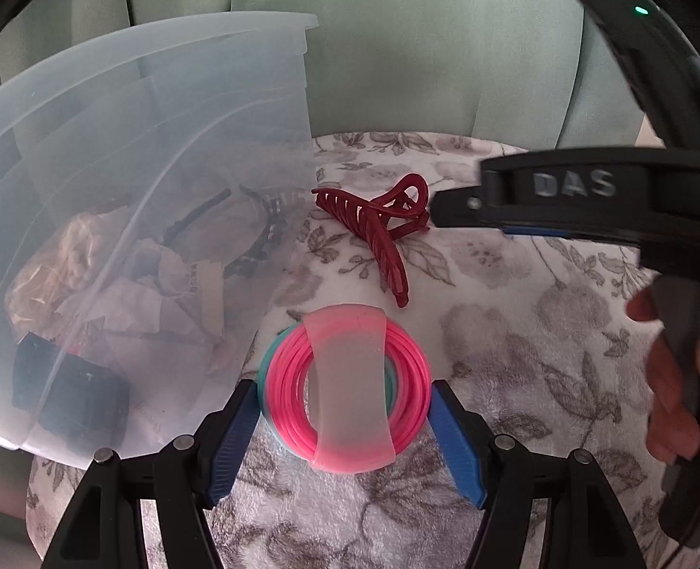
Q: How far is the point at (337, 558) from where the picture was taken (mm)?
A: 85 millimetres
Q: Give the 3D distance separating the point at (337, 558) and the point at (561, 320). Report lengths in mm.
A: 182 millimetres
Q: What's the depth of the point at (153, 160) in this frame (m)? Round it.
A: 0.07 metres
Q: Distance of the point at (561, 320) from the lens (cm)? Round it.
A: 15 centimetres
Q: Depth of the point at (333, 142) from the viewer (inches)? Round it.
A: 13 inches
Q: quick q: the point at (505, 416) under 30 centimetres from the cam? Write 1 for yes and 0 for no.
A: 1
